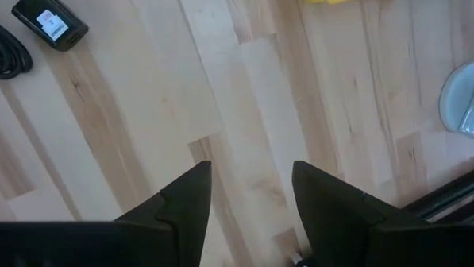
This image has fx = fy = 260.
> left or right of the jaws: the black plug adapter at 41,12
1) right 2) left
2
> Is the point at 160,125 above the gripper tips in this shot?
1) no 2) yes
2
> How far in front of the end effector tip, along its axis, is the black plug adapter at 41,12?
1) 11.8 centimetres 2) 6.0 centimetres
1
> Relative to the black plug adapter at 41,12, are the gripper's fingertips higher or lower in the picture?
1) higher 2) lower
2
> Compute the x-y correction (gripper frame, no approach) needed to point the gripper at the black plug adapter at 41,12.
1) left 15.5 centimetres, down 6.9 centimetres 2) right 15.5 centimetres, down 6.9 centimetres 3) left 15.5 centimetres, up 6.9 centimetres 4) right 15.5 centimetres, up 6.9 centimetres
3
